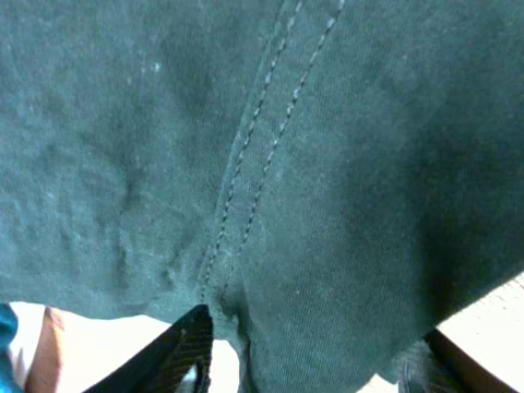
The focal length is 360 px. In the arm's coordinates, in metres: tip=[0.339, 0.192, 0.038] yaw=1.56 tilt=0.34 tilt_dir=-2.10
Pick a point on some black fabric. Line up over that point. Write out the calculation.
Black fabric: at (309, 164)
Where the gripper would land: (303, 322)
Offset right in the picture ≈ -0.001 m
Offset up in the picture ≈ 0.041 m
Picture right, in the arm's axes = (cos(yaw), sin(yaw)) = (cos(1.56), sin(1.56)) = (0.011, 1.000)
Picture up, in the arm's axes = (-sin(yaw), cos(yaw)) = (-1.000, 0.011)
Move = offset right * picture right + offset up * picture up = -0.001 * (0.011, 1.000) + 0.041 * (-1.000, 0.011) = (-0.041, -0.001) m
New position = tip + move = (0.339, 0.192) + (-0.041, -0.001) = (0.298, 0.191) m
Distance to move = sqrt((-0.041)^2 + (-0.001)^2) = 0.041 m
Lined up to begin with (within 0.02 m)? 0.041 >= 0.02, so no
